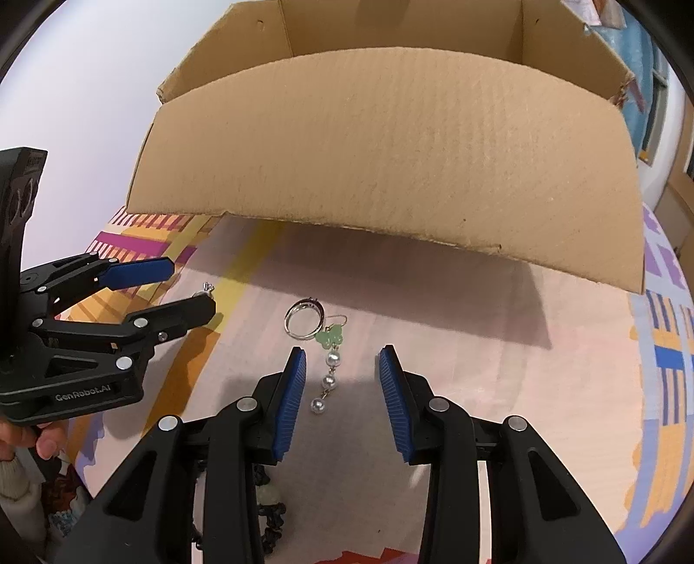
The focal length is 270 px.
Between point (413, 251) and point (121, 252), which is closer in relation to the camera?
point (413, 251)

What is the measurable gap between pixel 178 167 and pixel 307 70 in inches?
3.56

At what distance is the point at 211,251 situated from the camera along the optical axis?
0.647 ft

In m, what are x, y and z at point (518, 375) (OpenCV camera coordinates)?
(0.091, 0.043, 0.110)

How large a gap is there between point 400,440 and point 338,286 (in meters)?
0.099

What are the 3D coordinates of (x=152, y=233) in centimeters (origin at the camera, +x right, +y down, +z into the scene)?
(-20.8, -6.4, 23.6)

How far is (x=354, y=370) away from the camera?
128 mm

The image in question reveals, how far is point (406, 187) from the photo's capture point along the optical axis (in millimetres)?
85

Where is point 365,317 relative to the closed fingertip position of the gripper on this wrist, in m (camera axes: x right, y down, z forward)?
(0.012, -0.022, 0.015)

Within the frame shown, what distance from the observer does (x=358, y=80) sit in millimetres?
87

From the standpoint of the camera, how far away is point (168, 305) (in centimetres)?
11.6

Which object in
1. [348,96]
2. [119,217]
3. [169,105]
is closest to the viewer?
[348,96]

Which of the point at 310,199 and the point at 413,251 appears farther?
the point at 413,251

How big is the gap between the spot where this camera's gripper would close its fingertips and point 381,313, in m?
0.036

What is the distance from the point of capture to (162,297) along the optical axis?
0.177m

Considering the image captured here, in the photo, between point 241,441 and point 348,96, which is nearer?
point 241,441

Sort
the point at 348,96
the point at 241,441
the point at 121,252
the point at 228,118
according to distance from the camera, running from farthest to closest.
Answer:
the point at 121,252 → the point at 228,118 → the point at 348,96 → the point at 241,441

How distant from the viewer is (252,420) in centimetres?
6.9

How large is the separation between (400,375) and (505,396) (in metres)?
0.063

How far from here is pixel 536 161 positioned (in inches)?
2.70

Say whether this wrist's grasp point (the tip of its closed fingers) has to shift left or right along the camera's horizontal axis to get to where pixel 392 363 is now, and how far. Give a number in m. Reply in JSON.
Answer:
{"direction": "right", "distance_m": 0.020}

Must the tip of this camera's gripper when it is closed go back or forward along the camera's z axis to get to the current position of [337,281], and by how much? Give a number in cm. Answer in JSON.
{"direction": "forward", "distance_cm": 3.2}

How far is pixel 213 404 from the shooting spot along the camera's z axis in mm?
125

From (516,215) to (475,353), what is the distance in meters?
0.076

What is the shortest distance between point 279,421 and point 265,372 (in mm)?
66

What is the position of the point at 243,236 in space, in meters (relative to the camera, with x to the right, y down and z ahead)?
(-0.077, -0.044, 0.201)

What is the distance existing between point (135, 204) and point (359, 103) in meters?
0.163
